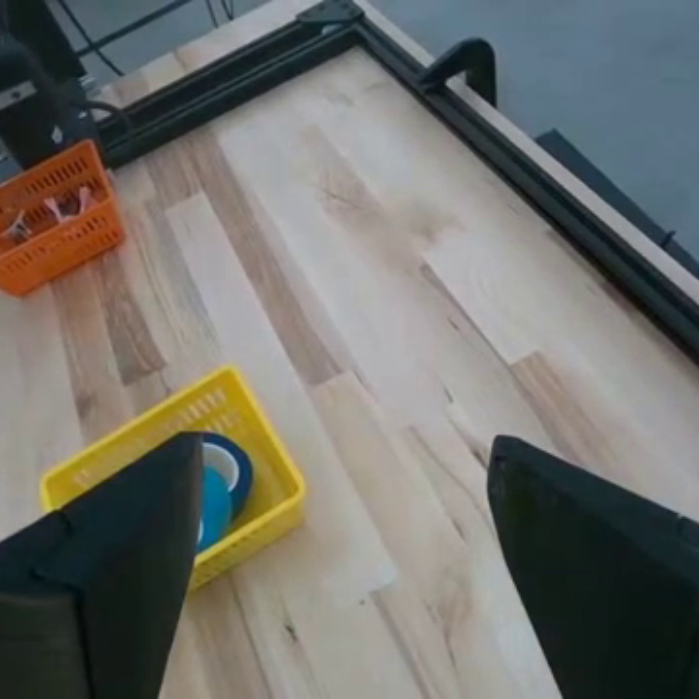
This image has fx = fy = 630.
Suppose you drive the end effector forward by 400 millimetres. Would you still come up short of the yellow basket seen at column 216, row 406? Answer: No.
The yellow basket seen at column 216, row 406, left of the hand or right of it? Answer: Left.
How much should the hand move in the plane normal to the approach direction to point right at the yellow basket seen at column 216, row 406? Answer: Left by 61 millimetres / down by 135 millimetres.
